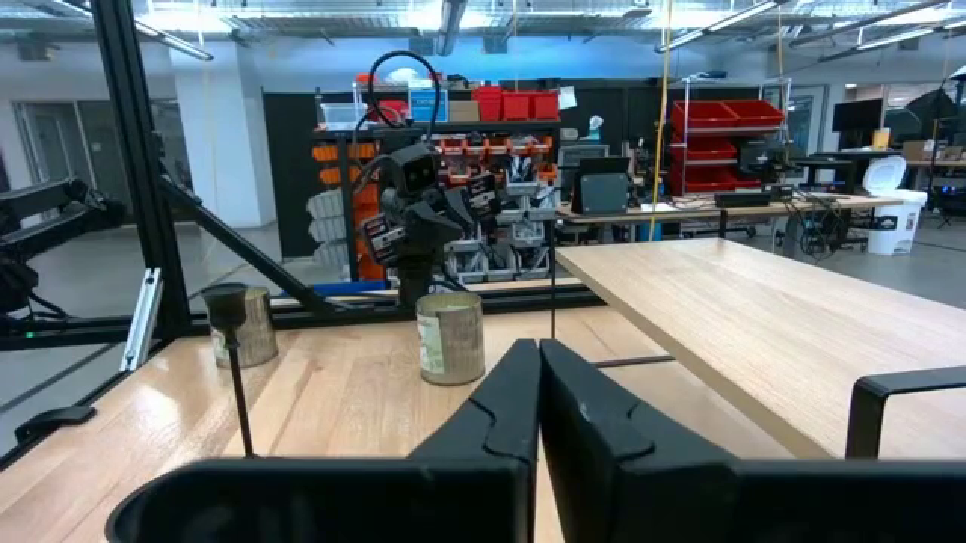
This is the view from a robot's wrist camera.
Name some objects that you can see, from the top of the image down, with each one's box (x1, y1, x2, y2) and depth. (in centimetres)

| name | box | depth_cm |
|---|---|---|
| red storage bin | [471, 86, 503, 121] | 241.6 |
| red storage bin | [531, 90, 560, 121] | 245.6 |
| red storage bin | [503, 92, 533, 121] | 243.1 |
| computer monitor | [833, 98, 883, 133] | 454.5 |
| red storage bin | [721, 100, 785, 127] | 493.8 |
| red storage bin | [672, 100, 738, 131] | 497.0 |
| cardboard box | [450, 101, 480, 122] | 242.7 |
| red storage bin | [672, 139, 737, 167] | 494.6 |
| cardboard box | [903, 140, 934, 161] | 466.8 |
| orange storage bin | [312, 145, 338, 163] | 295.6 |
| red storage bin | [670, 166, 737, 196] | 483.9 |

